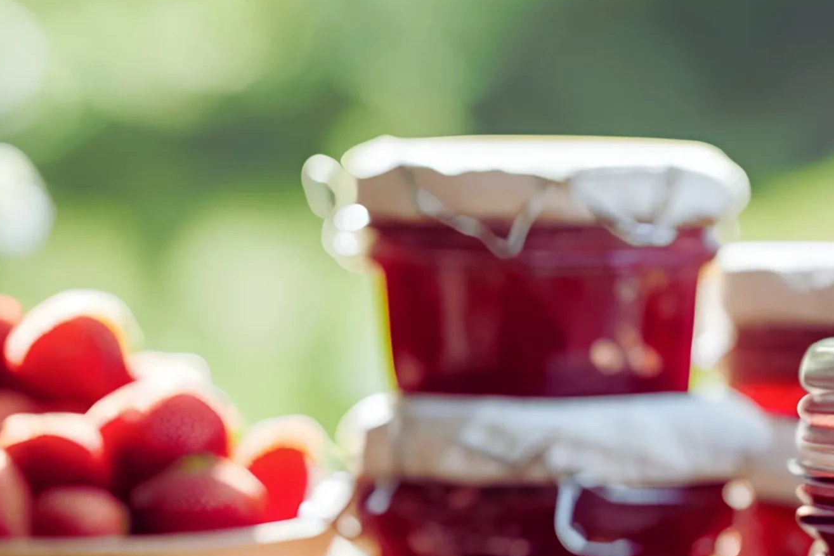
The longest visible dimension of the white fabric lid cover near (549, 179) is 8.6cm.
